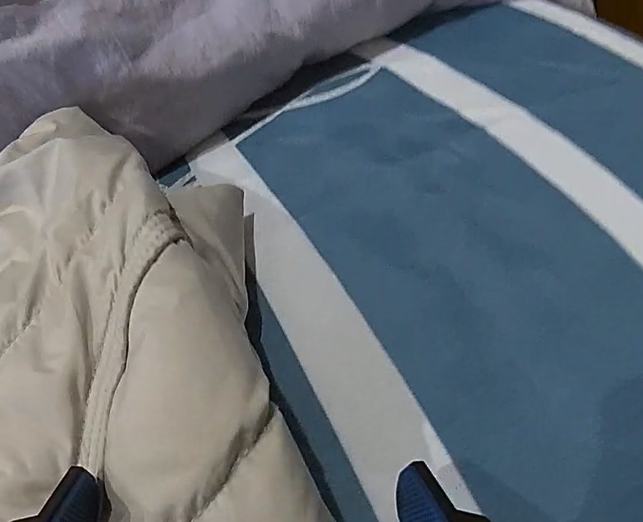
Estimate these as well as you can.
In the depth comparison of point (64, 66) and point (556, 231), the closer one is point (556, 231).
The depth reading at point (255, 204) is 22.4 cm.
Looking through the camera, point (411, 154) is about 21.4 cm away.
